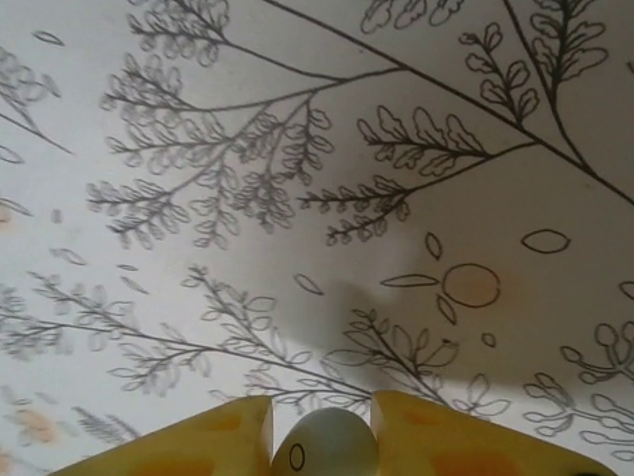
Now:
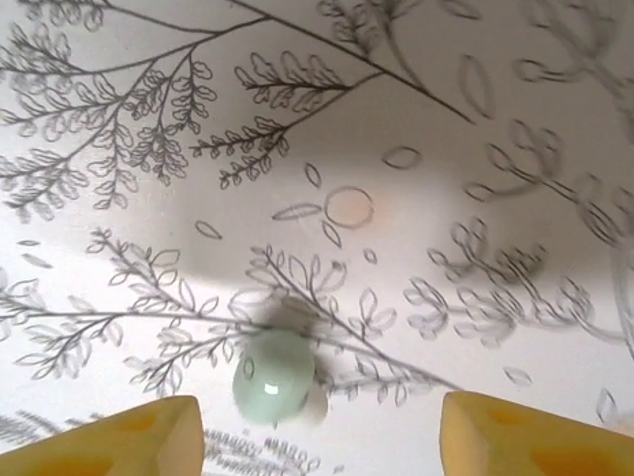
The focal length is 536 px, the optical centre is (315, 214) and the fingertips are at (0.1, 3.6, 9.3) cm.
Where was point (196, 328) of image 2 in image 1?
[284, 377]
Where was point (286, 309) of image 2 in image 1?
[383, 376]
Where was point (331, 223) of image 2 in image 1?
[447, 299]
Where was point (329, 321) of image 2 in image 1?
[431, 397]
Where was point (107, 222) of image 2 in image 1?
[204, 260]
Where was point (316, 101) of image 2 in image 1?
[448, 167]
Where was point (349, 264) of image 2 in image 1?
[462, 344]
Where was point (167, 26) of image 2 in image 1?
[286, 68]
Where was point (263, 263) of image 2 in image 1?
[364, 326]
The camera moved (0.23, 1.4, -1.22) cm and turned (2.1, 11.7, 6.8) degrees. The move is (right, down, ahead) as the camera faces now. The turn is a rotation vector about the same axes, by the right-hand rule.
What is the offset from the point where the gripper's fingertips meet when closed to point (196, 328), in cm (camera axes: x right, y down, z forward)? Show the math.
In image 1: (284, 377)
Lens distortion: small
Corrected for the turn = (284, 377) rotated by (-2.1, -11.7, -6.8) degrees = (192, 413)
Disparity in y = 413 - 328 = 85 px
Pixels from centre = 413 - 214 = 199 px
Depth = (focal length * move down - pixels from centre * move ahead) / disparity = (536 * 1.4 - 199 * (-1.22)) / 85 = (750.4 - (-242.78)) / 85 = 993.18 / 85 = 11.7 cm
Right of the camera = (x - centre x) * depth / focal length = (196 - 315) * 11.7 / 536 = -2.6 cm
Down from the camera = (y - centre y) * depth / focal length = (328 - 214) * 11.7 / 536 = 2.5 cm
Offset = (right, down, depth) - fingertips = (-2.6, 2.5, 11.7) - (0.1, 3.6, 9.3) = (-2.7, -1.1, 2.4) cm
Is that point where the fingertips would close? no
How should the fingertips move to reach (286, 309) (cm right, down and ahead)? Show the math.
In image 1: (383, 376)
Lens distortion: small
Corrected for the turn = (383, 376) rotated by (-2.1, -11.7, -6.8) degrees = (293, 393)
Disparity in y = 393 - 309 = 84 px
Pixels from centre = 393 - 214 = 179 px
Depth = (focal length * move down - pixels from centre * move ahead) / disparity = (536 * 1.4 - 179 * (-1.22)) / 84 = (750.4 - (-218.38)) / 84 = 968.78 / 84 = 11.5 cm
Right of the camera = (x - centre x) * depth / focal length = (286 - 315) * 11.5 / 536 = -0.6 cm
Down from the camera = (y - centre y) * depth / focal length = (309 - 214) * 11.5 / 536 = 2.0 cm
Offset = (right, down, depth) - fingertips = (-0.6, 2.0, 11.5) - (0.1, 3.6, 9.3) = (-0.7, -1.6, 2.2) cm
Is that point where the fingertips would close? no
